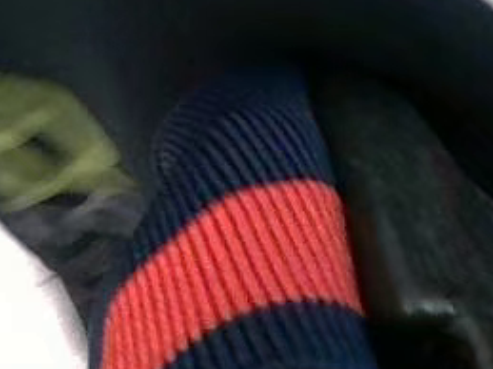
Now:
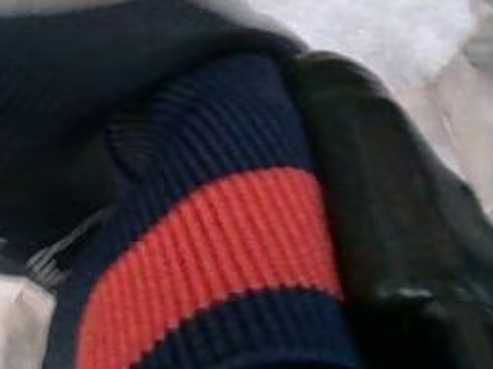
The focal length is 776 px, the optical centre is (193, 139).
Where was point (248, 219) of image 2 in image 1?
moved
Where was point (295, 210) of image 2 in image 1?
moved
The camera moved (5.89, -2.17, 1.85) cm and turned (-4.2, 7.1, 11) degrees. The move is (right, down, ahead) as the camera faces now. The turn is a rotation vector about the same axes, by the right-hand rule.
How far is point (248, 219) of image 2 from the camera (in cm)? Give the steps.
Same point in image 1: it moved, so can't triangulate
Depth by eye ≈ 6.2 cm
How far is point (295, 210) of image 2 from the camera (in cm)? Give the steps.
Same point in image 1: it moved, so can't triangulate
Depth by eye ≈ 6.3 cm
